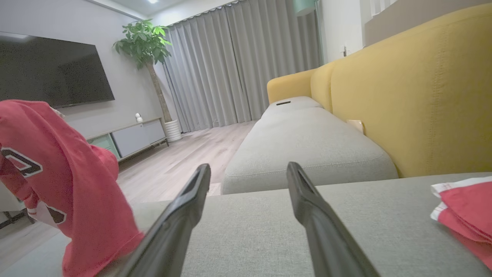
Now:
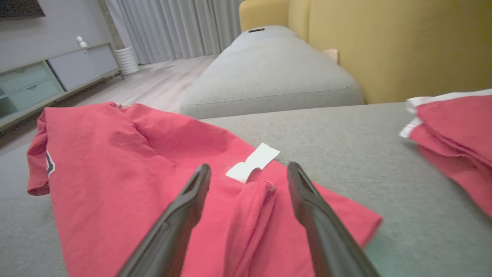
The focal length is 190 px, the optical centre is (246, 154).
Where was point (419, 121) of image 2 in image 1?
[445, 206]
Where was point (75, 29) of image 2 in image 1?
[135, 108]
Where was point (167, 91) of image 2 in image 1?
[205, 156]
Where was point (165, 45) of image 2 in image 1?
[204, 116]
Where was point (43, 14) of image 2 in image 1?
[113, 98]
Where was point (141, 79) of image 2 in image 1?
[183, 145]
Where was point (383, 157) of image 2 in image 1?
[418, 239]
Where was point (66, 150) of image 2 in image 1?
hidden
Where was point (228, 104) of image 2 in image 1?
[265, 176]
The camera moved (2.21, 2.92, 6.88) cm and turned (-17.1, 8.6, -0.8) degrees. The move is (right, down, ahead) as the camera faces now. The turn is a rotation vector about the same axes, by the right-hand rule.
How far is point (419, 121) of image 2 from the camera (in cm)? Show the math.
In image 1: (445, 206)
Lens distortion: too large to triangulate
Depth ≈ 20.4 cm
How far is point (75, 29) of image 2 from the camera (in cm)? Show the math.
In image 1: (135, 108)
Lens distortion: too large to triangulate
Depth ≈ 232.7 cm
